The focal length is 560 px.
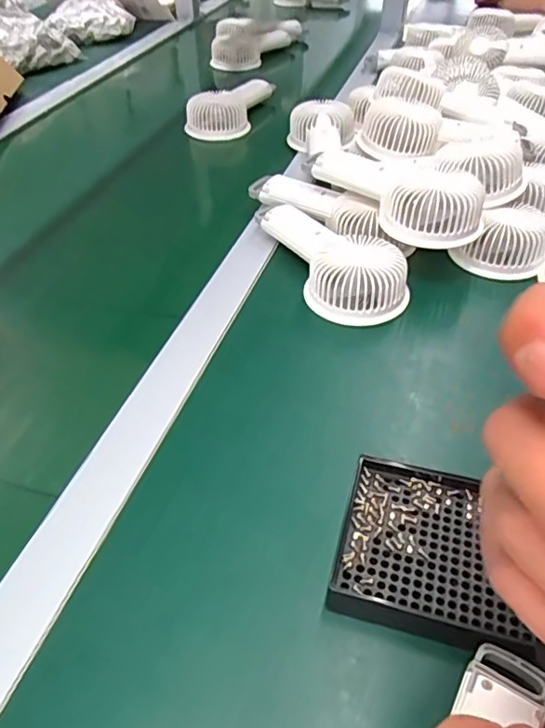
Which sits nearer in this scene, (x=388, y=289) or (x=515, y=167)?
(x=388, y=289)

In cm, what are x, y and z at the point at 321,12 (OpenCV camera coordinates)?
(10.8, -77.7, 123.5)

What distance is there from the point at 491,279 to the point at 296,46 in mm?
754

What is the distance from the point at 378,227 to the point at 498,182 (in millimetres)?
124

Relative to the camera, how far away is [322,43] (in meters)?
1.294

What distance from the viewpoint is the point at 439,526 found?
31.7 cm

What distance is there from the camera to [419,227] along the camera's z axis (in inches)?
18.50

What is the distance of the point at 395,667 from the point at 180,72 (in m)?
1.280

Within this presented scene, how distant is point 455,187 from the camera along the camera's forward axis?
18.59 inches

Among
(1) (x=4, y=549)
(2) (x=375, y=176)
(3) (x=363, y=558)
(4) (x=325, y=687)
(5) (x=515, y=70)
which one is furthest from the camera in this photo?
(5) (x=515, y=70)

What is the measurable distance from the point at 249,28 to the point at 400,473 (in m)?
0.937

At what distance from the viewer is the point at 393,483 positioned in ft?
1.110

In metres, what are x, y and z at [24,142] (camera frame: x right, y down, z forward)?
(-0.451, -0.402, 1.015)

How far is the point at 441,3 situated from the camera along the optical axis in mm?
1321

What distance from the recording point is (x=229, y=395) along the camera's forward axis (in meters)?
0.401

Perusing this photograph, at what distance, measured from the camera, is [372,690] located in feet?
0.886

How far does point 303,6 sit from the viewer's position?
122.3 centimetres

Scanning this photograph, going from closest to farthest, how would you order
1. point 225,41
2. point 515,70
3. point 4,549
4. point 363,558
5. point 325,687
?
1. point 325,687
2. point 363,558
3. point 4,549
4. point 515,70
5. point 225,41

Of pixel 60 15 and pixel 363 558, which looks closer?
pixel 363 558

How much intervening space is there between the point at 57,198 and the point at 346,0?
750mm

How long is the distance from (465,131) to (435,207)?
0.186 metres

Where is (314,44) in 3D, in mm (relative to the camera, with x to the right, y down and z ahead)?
(99, -745, 1301)

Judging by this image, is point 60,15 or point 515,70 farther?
point 60,15
